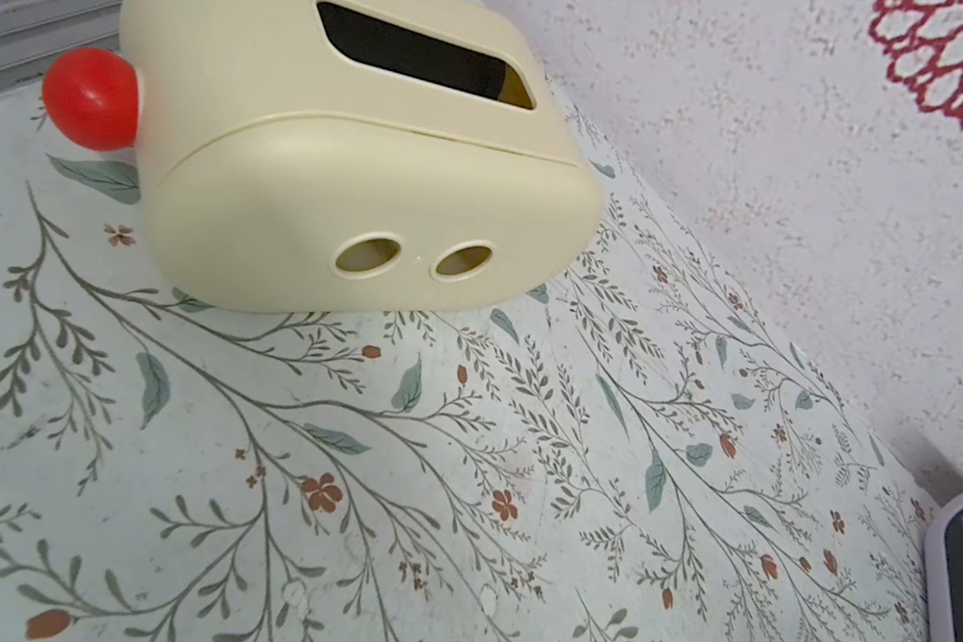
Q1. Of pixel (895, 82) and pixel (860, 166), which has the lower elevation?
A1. Pixel (860, 166)

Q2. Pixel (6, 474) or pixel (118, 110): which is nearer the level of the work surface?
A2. Pixel (6, 474)

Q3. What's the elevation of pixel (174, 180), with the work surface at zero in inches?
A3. 2.7 inches

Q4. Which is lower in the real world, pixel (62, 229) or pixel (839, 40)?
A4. Pixel (62, 229)

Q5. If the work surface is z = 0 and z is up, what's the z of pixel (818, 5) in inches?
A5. 6.2 inches

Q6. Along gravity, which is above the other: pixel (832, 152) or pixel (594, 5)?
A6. Pixel (832, 152)

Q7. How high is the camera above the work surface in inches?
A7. 9.0 inches

